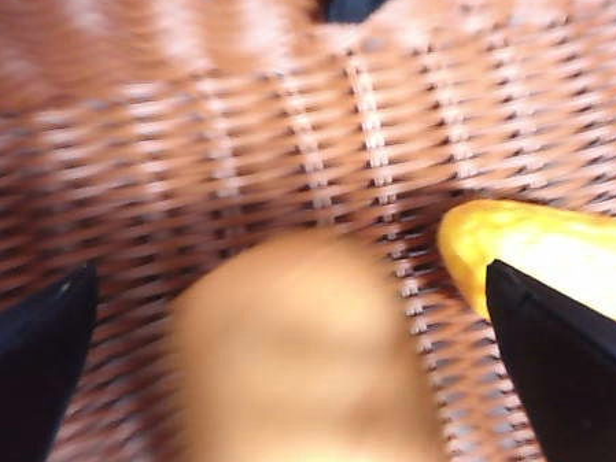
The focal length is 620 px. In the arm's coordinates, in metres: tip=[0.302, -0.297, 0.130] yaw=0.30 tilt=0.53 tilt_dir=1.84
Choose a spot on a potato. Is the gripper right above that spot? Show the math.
Potato: pixel (305, 377)
Where the gripper would land: (293, 281)
Error right in the image ≈ 0.002 m
Error up in the image ≈ -0.020 m
Image right, in the arm's axes = (cos(yaw), sin(yaw)) = (cos(0.30), sin(0.30)) = (0.955, 0.296)
Image up, in the arm's axes = (-sin(yaw), cos(yaw)) = (-0.296, 0.955)
Move = error right × image right + error up × image up = 0.002 × (0.955, 0.296) + (-0.020) × (-0.296, 0.955) = (0.008, -0.019) m
Target = tip + move = (0.302, -0.297) + (0.008, -0.019) = (0.310, -0.316) m
Length of the move = √(0.008² + (-0.019)²) = 0.021 m
Lined up (within 0.02 m)? 0.021 ≥ 0.02, so no
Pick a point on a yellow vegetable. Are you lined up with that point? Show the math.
Yellow vegetable: pixel (586, 266)
Where the gripper would land: (293, 281)
Error right in the image ≈ 0.077 m
Error up in the image ≈ 0.003 m
Image right, in the arm's axes = (cos(yaw), sin(yaw)) = (cos(0.30), sin(0.30)) = (0.955, 0.296)
Image up, in the arm's axes = (-sin(yaw), cos(yaw)) = (-0.296, 0.955)
Move = error right × image right + error up × image up = 0.077 × (0.955, 0.296) + 0.003 × (-0.296, 0.955) = (0.073, 0.026) m
Target = tip + move = (0.302, -0.297) + (0.073, 0.026) = (0.375, -0.271) m
Length of the move = √(0.073² + 0.026²) = 0.077 m
Lined up (within 0.02 m)? 0.077 ≥ 0.02, so no
